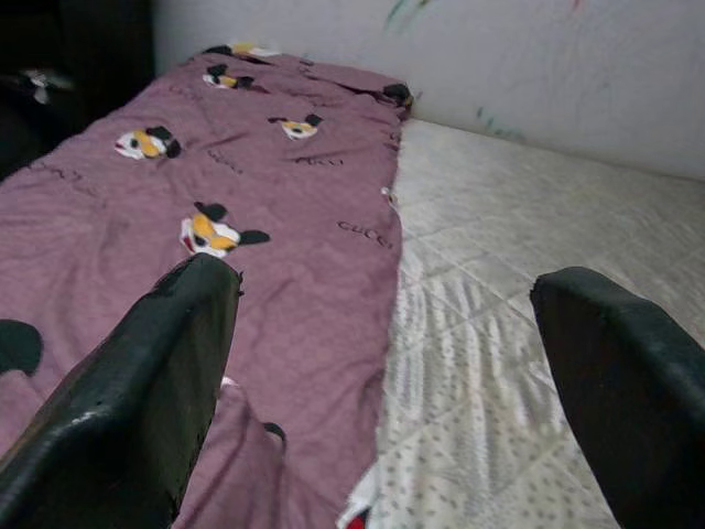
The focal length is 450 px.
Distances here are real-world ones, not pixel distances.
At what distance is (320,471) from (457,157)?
906mm

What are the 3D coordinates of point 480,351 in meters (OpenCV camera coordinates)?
(0.167, 0.119, 0.597)

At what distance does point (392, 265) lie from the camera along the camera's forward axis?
68.5 centimetres

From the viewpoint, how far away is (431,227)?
2.727ft

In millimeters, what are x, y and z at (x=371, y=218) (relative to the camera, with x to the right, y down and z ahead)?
(29, -71, 762)

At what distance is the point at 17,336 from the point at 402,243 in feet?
1.757

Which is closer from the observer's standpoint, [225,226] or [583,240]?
[225,226]

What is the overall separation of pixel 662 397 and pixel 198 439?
73mm

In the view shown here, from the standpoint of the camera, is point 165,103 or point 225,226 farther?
point 165,103

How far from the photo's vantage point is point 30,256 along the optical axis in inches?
21.99

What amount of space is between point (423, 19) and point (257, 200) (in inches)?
30.32

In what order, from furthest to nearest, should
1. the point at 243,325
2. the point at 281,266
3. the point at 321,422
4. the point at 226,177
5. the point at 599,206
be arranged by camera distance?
the point at 599,206, the point at 226,177, the point at 281,266, the point at 243,325, the point at 321,422

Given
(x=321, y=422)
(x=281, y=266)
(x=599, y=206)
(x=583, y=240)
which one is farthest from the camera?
(x=599, y=206)

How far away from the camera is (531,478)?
462 mm

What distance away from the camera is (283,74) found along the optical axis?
3.865ft

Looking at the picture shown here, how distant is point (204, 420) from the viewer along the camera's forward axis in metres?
0.082

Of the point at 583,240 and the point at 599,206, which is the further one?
the point at 599,206

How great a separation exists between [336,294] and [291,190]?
0.279 meters

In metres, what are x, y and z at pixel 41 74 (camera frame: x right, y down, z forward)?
(-0.704, -0.419, 1.014)

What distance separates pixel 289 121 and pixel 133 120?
1.046 ft

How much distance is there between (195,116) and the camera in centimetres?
95.6

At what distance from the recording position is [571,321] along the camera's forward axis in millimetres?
86

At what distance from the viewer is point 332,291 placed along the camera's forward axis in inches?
23.59
